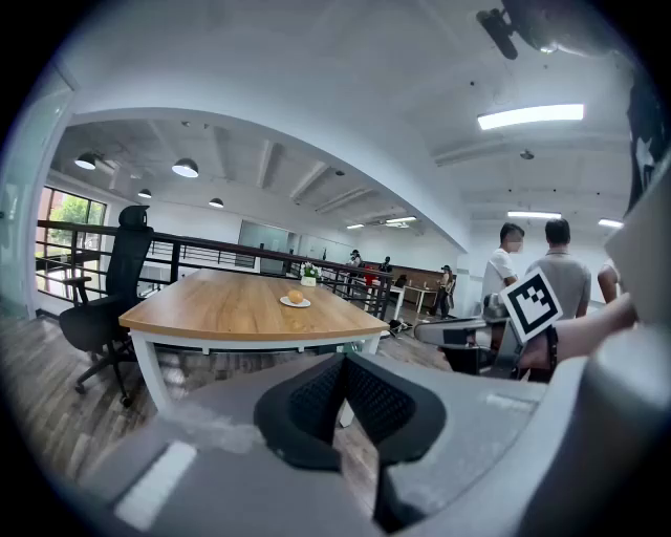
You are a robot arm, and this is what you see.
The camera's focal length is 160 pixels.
Do you have the food in sight?
Answer: yes
